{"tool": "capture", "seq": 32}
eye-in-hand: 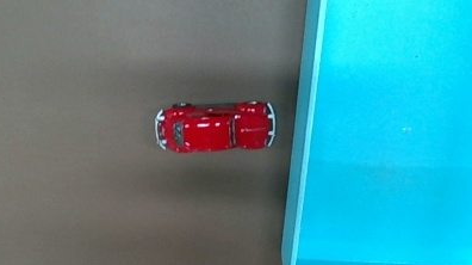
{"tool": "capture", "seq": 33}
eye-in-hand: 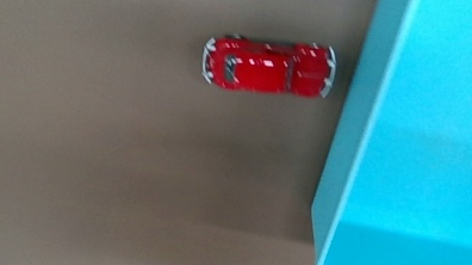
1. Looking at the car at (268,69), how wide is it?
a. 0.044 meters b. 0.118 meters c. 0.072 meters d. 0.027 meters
a.
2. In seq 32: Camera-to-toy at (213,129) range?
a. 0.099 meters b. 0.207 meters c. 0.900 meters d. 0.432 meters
d.
